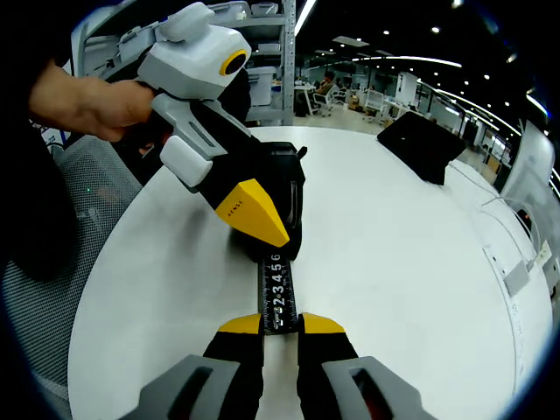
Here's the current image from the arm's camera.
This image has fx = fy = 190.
Report the point-to-point distance between the point at column 155, row 190 and the blade at pixel column 277, row 292. (Unit: inches)
Answer:
10.7 inches
How far off is the blade at pixel column 277, row 292 from whoever took this picture? (Unit: inches)
Answer:
4.7 inches
The point at column 247, row 204 is how far from the camera? (Unit: inches)
Answer:
4.6 inches
Camera-to-point at column 387, row 346 range? (Unit: inches)
Answer:
4.2 inches
Can you tell how far the point at column 292, row 89 is from the camera? (Unit: inches)
Answer:
29.8 inches
Please report the distance between the lens and the point at column 279, row 324. (Unit: inches)
Answer:
4.1 inches
The point at column 265, row 134 vs the point at column 155, row 190, which is nearer the lens?
Answer:
the point at column 155, row 190
